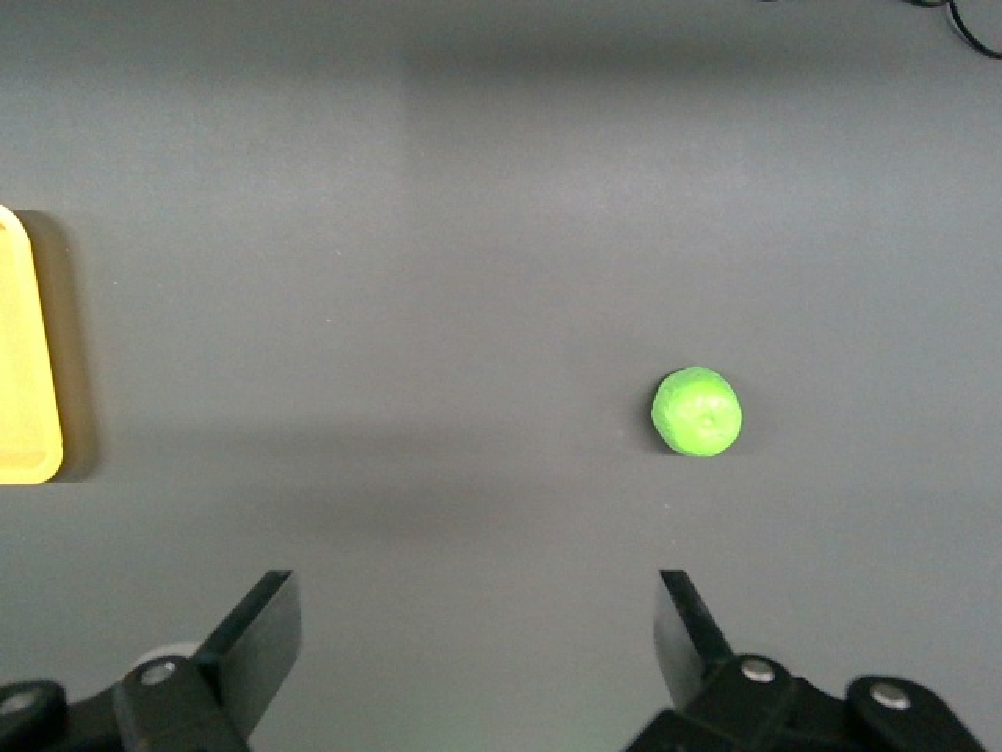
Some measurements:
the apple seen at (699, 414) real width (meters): 0.072
